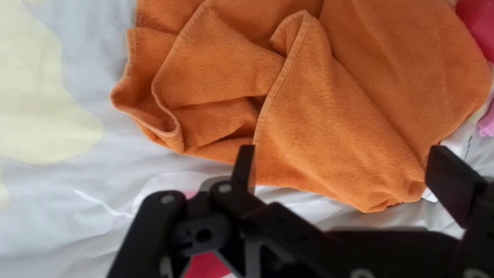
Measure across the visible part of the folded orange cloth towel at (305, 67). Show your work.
Actual span ≈ 39.1 cm
Endpoints: (135, 25), (477, 110)
Apparent span = √((477 − 135)² + (110 − 25)²) = 352 px
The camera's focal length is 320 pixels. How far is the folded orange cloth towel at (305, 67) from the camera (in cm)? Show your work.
Distance from the camera = focal length × actual span ÷ apparent span = 320 × 39.1 ÷ 352 = 35.5 cm
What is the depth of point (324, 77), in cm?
32.2
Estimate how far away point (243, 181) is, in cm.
12.4
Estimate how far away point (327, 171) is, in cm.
35.1
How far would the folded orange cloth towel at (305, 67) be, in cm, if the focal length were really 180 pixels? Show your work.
Distance from the camera = focal length × actual span ÷ apparent span = 180 × 39.1 ÷ 352 = 20.0 cm
